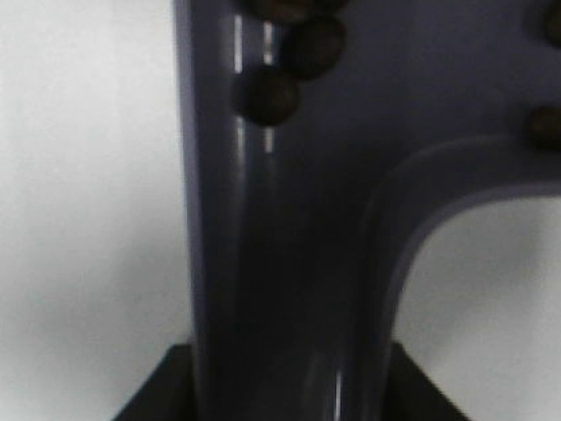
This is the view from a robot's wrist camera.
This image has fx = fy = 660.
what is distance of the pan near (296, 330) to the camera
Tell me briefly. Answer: 0.132 metres or so.
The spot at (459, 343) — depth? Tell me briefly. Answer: About 0.141 metres from the camera.
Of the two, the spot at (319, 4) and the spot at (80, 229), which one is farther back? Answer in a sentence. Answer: That's the spot at (80, 229).
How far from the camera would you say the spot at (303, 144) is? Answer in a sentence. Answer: I'd say 0.120 metres.
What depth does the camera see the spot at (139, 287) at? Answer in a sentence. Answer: That's 0.135 metres.
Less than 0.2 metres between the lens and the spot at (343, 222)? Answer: Yes.
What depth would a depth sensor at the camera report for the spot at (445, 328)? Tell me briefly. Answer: 0.139 metres or so.
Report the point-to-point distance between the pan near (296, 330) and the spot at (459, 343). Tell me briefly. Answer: Just about 0.036 metres.
